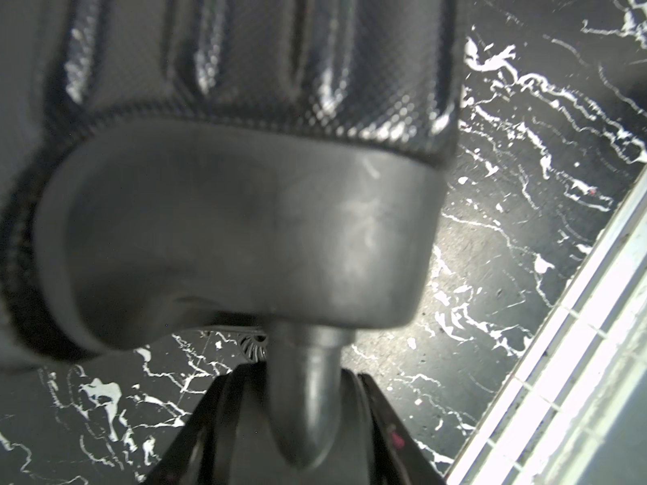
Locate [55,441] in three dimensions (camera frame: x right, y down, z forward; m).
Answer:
(-0.250, 0.174, 0.229)

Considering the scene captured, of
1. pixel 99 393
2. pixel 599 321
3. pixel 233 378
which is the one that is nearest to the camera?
pixel 233 378

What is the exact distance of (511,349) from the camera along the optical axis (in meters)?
0.28

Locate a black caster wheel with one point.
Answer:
[302, 423]

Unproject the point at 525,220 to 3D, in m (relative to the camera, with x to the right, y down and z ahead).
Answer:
(0.193, -0.021, 0.287)

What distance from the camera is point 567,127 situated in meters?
0.30

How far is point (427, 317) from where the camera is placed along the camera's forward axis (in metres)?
0.27

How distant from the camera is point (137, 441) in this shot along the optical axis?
236mm

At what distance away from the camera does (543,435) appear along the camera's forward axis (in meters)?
0.28

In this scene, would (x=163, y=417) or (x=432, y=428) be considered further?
(x=432, y=428)

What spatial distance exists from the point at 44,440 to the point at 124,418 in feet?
0.26

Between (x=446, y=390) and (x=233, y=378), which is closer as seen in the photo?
(x=233, y=378)

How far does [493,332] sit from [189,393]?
289 mm

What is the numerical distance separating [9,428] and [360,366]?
1.093 ft

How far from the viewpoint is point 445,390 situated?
0.881 ft

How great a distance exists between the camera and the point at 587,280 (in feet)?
0.95

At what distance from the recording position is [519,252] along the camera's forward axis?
28.4 centimetres

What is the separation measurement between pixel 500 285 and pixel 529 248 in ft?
0.15
